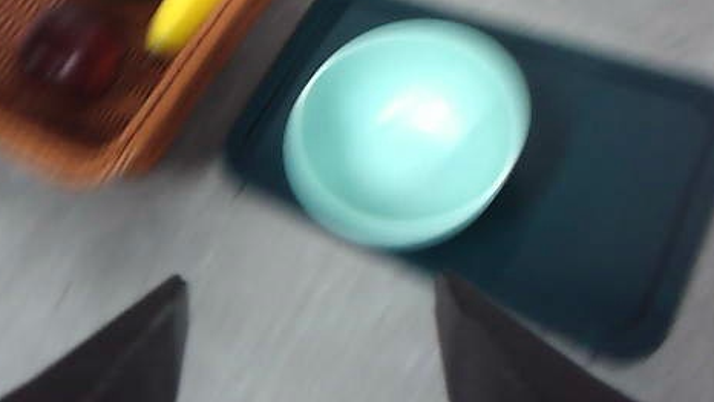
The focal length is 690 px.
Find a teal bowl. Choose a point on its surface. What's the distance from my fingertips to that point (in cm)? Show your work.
Where the fingertips would meet: pixel (313, 297), depth ≈ 12.3 cm
Teal bowl: pixel (406, 132), depth ≈ 41.2 cm
Ahead = object depth - fingertip depth = 41.2 - 12.3 = 28.9 cm
Right of the fingertips ≈ 5.8 cm
Down from the fingertips ≈ -2.9 cm
Total distance = √(ahead² + right² + down²) = √(28.9² + 5.8² + (-2.9)²) = 29.6 cm
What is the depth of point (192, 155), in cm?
45.2
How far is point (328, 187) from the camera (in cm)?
37.0
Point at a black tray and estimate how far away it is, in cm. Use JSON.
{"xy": [587, 241], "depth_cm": 36.0}
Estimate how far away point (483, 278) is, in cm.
36.4
